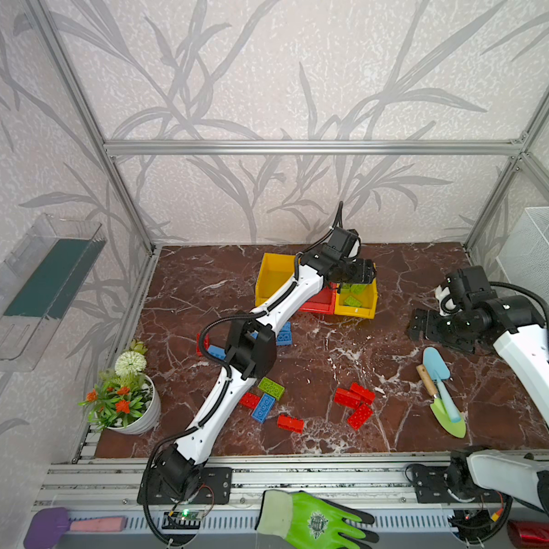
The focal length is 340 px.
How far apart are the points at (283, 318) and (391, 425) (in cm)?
42.4
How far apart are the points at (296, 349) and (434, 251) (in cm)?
63.7
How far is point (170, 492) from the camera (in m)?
0.686
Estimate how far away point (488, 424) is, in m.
0.840
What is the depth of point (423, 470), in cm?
76.5
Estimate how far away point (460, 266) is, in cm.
117.2
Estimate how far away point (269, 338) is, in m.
0.623
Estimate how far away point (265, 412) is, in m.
0.838
